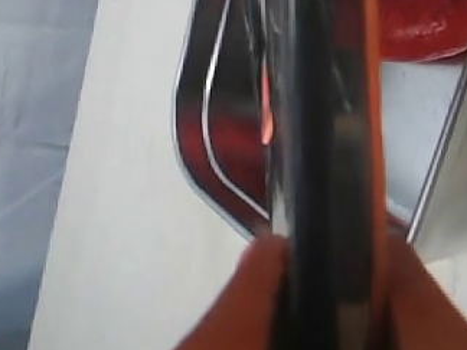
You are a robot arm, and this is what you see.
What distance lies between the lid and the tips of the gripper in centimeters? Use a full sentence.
From the fingertips, the distance to the lid comes to 6.1cm.
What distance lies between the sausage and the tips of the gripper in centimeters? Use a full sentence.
From the fingertips, the distance to the sausage comes to 15.3cm.
